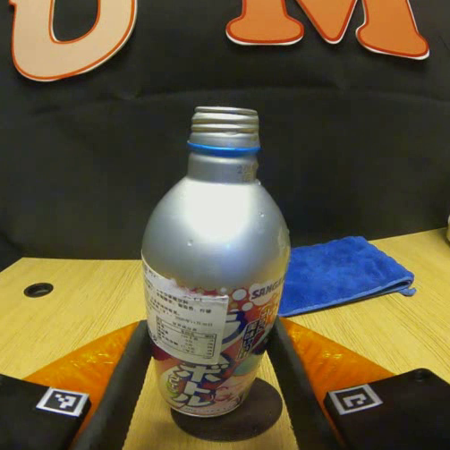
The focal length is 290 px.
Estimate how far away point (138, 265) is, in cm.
48.6
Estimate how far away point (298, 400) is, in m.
0.073
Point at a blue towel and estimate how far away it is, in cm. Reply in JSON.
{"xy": [340, 272], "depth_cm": 36.2}
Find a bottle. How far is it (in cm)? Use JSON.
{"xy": [217, 243], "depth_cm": 8.6}
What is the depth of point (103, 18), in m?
0.366
